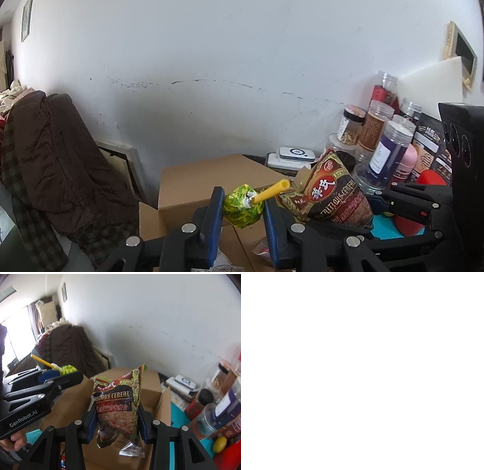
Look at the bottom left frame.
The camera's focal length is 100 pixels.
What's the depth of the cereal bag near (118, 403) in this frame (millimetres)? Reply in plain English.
Looking through the camera, the cereal bag near (118, 403) is about 86 mm away.
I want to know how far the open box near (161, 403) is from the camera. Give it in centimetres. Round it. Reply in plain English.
The open box near (161, 403) sits 23 cm from the camera.
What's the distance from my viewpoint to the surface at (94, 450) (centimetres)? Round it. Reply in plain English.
The surface at (94, 450) sits 20 cm from the camera.
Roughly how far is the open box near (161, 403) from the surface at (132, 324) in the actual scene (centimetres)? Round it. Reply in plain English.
The actual distance between the open box near (161, 403) and the surface at (132, 324) is close to 43 cm.
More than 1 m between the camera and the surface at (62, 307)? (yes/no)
Yes.
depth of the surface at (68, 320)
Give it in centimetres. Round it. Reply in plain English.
The range from the camera to the surface at (68, 320) is 161 cm.
